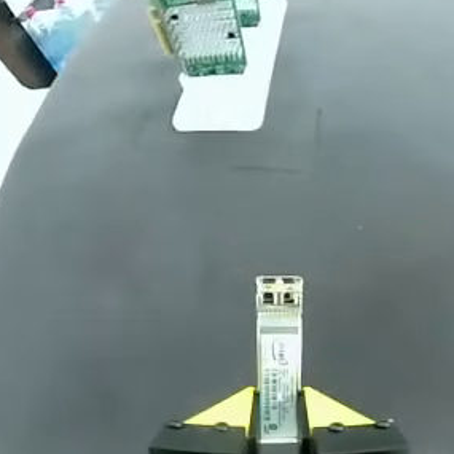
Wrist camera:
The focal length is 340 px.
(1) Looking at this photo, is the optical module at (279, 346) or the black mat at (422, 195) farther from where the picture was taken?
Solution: It's the black mat.
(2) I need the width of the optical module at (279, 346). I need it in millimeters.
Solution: Just about 14 mm.
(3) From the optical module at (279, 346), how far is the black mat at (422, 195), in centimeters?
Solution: My estimate is 19.0 cm.
